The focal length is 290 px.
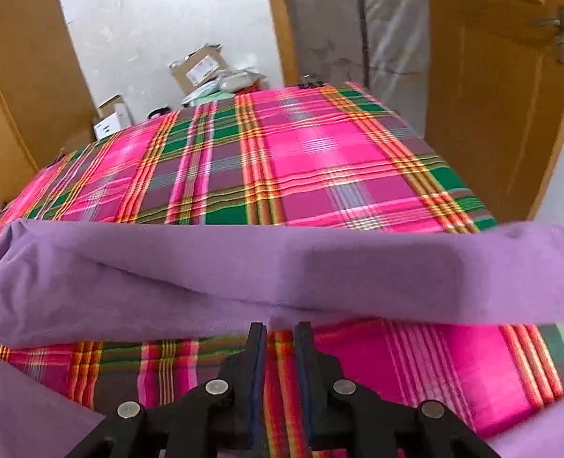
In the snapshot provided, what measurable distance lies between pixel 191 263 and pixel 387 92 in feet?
5.569

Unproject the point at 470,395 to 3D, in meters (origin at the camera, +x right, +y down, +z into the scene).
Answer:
(0.098, 0.083, 0.107)

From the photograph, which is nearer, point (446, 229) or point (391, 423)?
point (391, 423)

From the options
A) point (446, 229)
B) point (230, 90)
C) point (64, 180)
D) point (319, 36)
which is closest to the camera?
point (446, 229)

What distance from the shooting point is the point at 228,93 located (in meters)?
0.992

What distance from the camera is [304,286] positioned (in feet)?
0.505

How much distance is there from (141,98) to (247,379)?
1.488 meters

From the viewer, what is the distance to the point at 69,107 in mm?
970

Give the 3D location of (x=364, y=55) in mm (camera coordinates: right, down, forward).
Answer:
(448, -972, 1342)

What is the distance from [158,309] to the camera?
17.1cm

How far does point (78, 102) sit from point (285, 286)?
146.5 centimetres

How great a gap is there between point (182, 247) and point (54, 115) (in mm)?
1244

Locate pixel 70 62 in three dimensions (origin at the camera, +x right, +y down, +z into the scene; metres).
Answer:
(-1.002, -0.831, 0.927)

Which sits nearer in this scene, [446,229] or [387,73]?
[446,229]

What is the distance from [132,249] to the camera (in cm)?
20.2

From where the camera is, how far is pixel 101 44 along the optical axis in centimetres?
96.7

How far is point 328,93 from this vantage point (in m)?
0.449

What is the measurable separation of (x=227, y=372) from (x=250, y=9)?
52.24 inches

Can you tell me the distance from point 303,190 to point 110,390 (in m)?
0.216

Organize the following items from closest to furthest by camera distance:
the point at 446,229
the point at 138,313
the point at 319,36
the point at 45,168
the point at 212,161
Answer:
the point at 138,313, the point at 446,229, the point at 212,161, the point at 45,168, the point at 319,36

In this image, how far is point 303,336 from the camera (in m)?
0.104

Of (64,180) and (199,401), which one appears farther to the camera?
(64,180)

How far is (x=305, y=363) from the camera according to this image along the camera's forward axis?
0.284 feet
